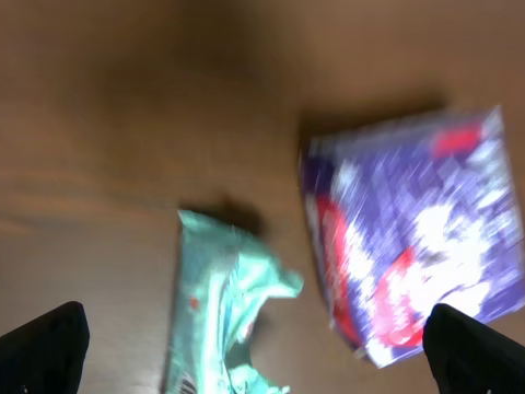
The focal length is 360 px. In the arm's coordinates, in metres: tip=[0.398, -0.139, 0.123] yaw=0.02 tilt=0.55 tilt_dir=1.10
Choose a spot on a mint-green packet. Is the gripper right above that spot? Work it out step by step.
Mint-green packet: at (234, 275)
Where the gripper would land: (200, 261)
Gap right in the picture ≈ 0.017 m
Gap up in the picture ≈ -0.006 m
Picture right, in the arm's axes = (cos(yaw), sin(yaw)) = (cos(0.02), sin(0.02)) = (1.000, 0.020)
Picture up, in the arm's axes = (-sin(yaw), cos(yaw)) = (-0.020, 1.000)
Move = gap right × picture right + gap up × picture up = 0.017 × (1.000, 0.020) + (-0.006) × (-0.020, 1.000) = (0.017, -0.006) m
Target = tip + move = (0.398, -0.139) + (0.017, -0.006) = (0.415, -0.145) m
Length of the move = √(0.017² + (-0.006)²) = 0.018 m
Lined up (within 0.02 m)? 0.018 < 0.02, so yes
